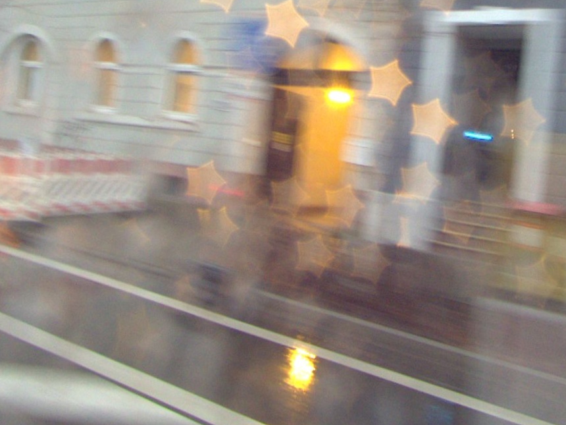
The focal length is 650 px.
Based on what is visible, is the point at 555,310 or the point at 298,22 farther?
the point at 298,22

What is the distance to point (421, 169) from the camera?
11.1 metres

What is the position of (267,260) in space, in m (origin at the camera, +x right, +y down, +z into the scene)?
(-0.17, 0.54, 7.69)

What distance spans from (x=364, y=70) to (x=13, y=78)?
1126 centimetres

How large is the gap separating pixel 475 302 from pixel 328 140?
9767 millimetres

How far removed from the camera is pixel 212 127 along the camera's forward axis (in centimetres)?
1387

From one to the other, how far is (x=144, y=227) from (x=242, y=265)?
4.34m

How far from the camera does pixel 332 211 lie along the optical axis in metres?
15.8

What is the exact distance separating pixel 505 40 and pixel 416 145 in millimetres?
2530

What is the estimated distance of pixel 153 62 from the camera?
48.6 ft

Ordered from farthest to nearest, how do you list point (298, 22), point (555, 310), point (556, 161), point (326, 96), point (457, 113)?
point (326, 96)
point (298, 22)
point (457, 113)
point (556, 161)
point (555, 310)

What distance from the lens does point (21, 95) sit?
18425 mm

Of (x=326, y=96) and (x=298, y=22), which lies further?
(x=326, y=96)

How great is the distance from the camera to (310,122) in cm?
1560

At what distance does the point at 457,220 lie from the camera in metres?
11.2

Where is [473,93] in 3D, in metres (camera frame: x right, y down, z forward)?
(3.51, -2.10, 11.70)

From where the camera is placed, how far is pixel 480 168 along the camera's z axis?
39.0ft

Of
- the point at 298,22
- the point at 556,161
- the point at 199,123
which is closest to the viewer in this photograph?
the point at 556,161

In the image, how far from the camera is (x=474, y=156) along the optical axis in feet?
39.2

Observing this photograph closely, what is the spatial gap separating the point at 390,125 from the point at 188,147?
16.0 ft

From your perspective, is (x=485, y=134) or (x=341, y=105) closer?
(x=485, y=134)

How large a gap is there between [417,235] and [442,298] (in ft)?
12.9

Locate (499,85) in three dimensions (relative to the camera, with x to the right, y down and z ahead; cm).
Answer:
(398, -223, 1163)
